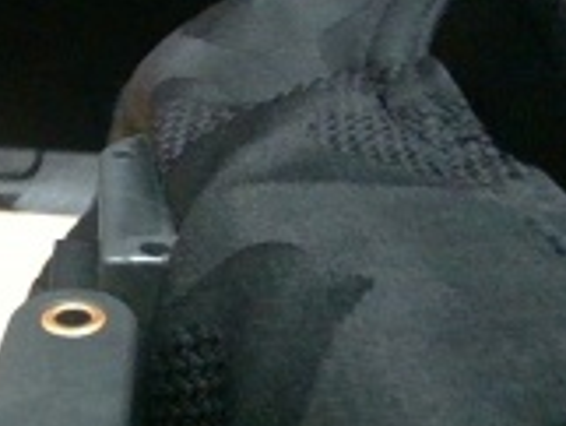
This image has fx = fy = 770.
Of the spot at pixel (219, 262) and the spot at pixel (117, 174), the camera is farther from the spot at pixel (117, 174).
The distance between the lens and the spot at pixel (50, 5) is 61.7 inches.
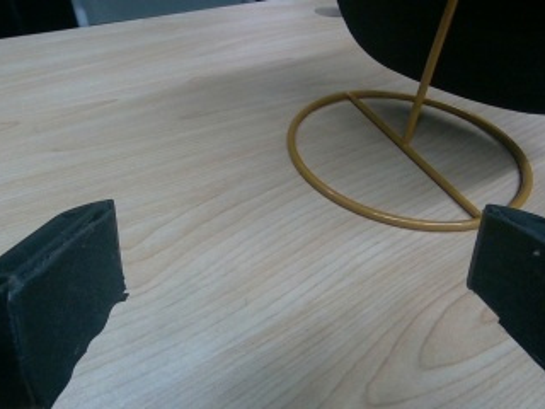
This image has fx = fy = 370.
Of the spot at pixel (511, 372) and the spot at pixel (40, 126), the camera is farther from the spot at pixel (40, 126).
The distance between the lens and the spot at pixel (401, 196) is 8.8 inches.
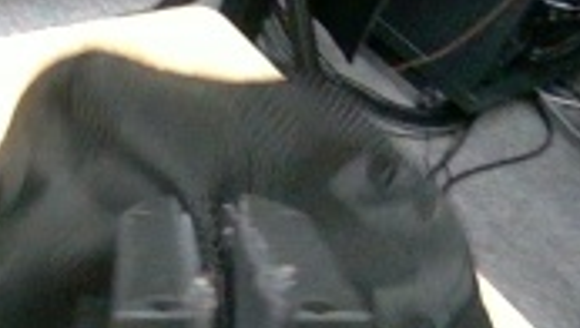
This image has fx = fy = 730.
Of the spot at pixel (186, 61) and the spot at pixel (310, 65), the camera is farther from the spot at pixel (310, 65).
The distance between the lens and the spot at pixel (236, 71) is 24.8 inches.
